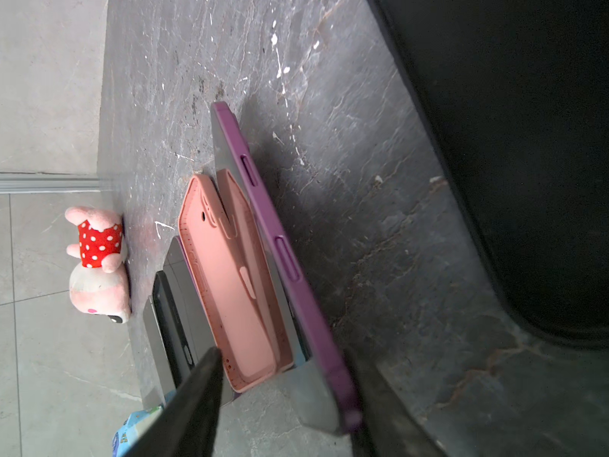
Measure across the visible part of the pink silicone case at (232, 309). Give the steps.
Actual span ≈ 15.8 cm
Opposite edges: (188, 184), (258, 383)
Span in the image = √((258 - 188)² + (383 - 184)²) = 211 px
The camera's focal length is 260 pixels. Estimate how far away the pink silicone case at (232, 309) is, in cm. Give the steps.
Distance from the camera = focal length · actual span / span in the image = 260 · 15.8 / 211 = 19.5 cm
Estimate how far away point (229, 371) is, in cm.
20.4
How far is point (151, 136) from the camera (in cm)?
31.9
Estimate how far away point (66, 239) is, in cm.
64.9
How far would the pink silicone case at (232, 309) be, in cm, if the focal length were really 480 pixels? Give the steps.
Distance from the camera = focal length · actual span / span in the image = 480 · 15.8 / 211 = 35.9 cm
